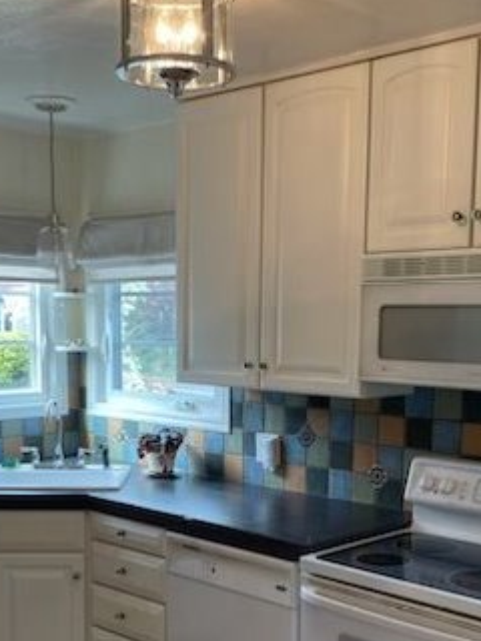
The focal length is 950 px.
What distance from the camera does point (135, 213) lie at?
162 inches

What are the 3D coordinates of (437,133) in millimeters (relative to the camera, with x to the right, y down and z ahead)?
(543, -509, 2708)

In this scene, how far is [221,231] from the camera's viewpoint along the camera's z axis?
3.30 meters

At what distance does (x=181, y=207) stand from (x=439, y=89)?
1081 mm

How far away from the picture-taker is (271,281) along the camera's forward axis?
124 inches

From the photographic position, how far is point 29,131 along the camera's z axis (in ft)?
13.7

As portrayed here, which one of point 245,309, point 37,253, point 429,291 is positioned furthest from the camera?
point 37,253

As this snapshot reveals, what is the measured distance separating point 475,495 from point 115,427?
1921 mm

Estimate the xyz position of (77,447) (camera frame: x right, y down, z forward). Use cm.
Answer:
(-76, 59, 436)

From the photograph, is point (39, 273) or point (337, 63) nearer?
point (337, 63)

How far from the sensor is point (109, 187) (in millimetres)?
4256

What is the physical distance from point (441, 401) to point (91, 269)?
6.20 feet

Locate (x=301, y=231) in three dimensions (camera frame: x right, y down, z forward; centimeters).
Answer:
(19, -28, 306)

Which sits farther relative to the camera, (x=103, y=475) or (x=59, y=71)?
(x=103, y=475)

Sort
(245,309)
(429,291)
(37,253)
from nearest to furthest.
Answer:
(429,291) < (245,309) < (37,253)

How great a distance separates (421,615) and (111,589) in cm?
135

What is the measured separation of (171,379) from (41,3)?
75.0 inches

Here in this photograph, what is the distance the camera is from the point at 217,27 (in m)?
2.06

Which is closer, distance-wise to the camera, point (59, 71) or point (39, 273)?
point (59, 71)

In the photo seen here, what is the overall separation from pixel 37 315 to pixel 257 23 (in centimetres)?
205

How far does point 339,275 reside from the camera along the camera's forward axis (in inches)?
116

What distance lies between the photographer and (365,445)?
3219 mm

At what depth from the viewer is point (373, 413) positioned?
3201 mm
